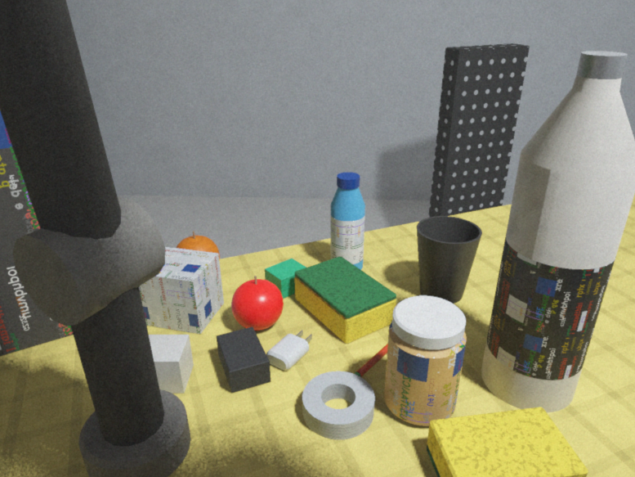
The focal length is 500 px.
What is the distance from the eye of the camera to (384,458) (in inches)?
16.54

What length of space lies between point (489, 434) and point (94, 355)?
30.8 cm

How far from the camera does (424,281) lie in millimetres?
621

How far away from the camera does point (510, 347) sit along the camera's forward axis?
0.451 meters

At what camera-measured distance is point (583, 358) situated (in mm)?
449

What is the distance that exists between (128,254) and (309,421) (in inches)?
8.89

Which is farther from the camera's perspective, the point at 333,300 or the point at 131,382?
the point at 333,300

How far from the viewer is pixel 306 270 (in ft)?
2.036

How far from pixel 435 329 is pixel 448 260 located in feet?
0.619

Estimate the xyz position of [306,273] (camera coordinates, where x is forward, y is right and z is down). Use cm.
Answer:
(61.3, -1.4, 4.3)

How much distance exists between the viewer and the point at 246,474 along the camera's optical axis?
1.338 feet

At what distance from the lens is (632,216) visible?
0.851 meters

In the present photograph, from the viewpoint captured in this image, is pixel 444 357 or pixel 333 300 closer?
pixel 444 357

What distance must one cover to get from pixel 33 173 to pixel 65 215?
1.17 inches

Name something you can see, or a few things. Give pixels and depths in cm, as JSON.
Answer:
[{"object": "cup", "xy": [446, 258], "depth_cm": 58.2}, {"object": "bottle", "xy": [562, 240], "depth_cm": 38.6}, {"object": "charger", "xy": [288, 351], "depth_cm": 51.8}]

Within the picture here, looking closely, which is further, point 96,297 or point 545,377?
point 545,377

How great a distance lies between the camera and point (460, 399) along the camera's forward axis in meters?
0.479

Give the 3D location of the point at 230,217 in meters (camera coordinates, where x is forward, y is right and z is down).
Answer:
(2.920, -0.508, -0.124)
